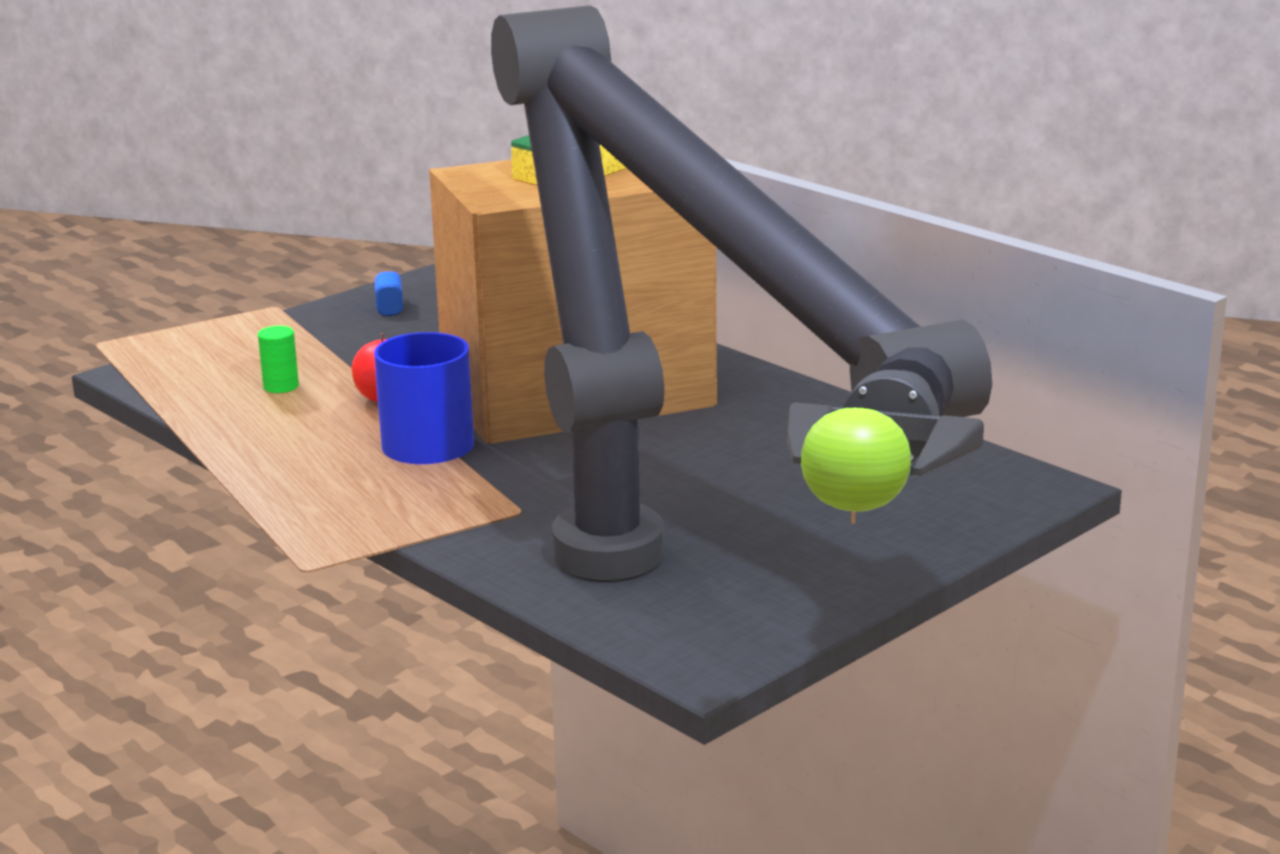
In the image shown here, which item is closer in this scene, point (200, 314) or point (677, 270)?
point (677, 270)

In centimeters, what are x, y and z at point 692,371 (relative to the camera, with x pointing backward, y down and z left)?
(-201.3, -5.6, -5.3)

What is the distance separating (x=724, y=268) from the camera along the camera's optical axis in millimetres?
2321

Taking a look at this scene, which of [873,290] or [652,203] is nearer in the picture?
[873,290]

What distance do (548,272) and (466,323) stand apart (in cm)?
10.4

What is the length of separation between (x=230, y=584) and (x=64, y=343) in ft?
4.443

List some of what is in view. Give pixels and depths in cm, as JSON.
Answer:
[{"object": "mug", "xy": [424, 397], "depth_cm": 189.0}, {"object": "cylinder", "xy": [278, 359], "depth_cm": 206.6}]

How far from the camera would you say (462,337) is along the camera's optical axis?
1.983m

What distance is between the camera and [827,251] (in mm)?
1522

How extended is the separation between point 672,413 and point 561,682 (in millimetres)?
894

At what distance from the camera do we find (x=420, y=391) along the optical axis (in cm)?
188.7

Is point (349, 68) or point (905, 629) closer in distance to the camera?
point (905, 629)

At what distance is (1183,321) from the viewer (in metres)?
1.879

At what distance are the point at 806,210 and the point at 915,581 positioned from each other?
0.626m

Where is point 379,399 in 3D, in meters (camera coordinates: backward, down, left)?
(-1.920, -0.026, 0.250)

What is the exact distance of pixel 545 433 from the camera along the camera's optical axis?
1.981 metres

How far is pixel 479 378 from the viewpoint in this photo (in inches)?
76.55

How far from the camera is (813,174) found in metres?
4.922
